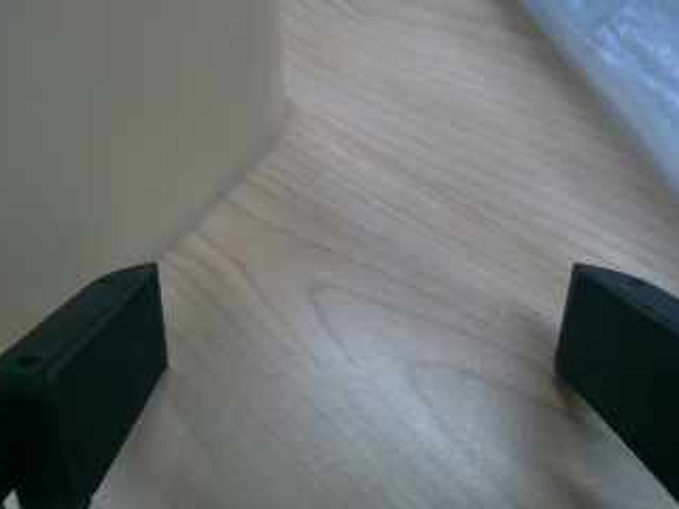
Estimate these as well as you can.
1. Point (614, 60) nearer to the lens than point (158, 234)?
no
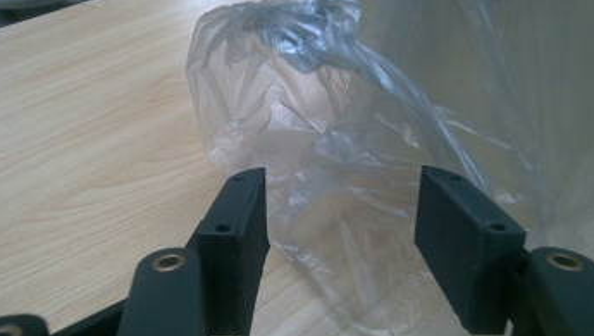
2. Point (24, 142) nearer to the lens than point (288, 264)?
no
